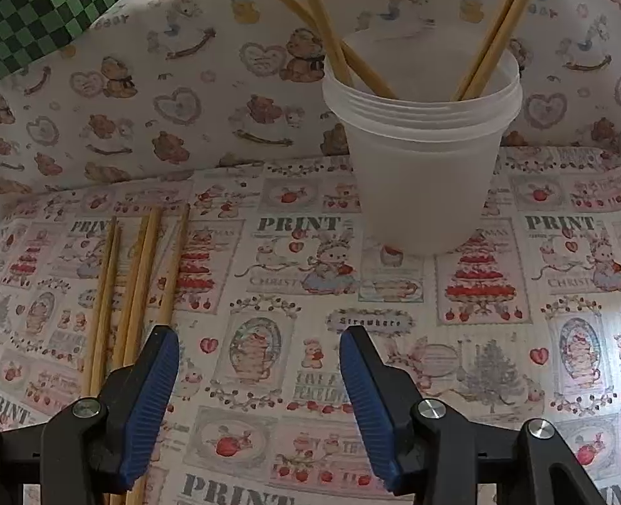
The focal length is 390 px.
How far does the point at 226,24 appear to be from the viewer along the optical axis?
0.196m

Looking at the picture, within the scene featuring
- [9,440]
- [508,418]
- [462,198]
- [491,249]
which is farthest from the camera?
[491,249]

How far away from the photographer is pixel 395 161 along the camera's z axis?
0.163m

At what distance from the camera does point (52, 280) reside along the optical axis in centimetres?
25.4

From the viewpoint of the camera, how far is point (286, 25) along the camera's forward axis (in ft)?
0.647

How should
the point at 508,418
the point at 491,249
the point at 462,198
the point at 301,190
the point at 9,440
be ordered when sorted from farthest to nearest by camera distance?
the point at 301,190 → the point at 491,249 → the point at 462,198 → the point at 508,418 → the point at 9,440

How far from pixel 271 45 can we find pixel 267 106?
0.047 meters

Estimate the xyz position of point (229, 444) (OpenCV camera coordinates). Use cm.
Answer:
(-3.7, 9.4, 16.7)

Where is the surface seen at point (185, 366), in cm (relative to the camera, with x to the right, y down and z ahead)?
(-6.8, 6.4, 19.8)

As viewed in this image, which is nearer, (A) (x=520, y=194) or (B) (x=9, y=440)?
(B) (x=9, y=440)

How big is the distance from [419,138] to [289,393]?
0.131 metres

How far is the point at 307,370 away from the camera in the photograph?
187mm

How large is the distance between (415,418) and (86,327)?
225 millimetres

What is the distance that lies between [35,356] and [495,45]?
33.9 centimetres

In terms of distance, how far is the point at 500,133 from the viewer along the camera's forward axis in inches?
5.80

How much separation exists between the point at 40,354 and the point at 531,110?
1.267ft

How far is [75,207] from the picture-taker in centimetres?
30.5

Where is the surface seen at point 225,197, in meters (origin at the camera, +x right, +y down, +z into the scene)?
(-0.062, -0.041, 0.276)

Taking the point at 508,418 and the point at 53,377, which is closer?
the point at 508,418

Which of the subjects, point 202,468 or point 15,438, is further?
point 202,468

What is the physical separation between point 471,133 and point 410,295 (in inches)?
3.74

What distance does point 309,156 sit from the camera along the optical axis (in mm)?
283

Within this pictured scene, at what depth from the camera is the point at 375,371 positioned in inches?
3.73
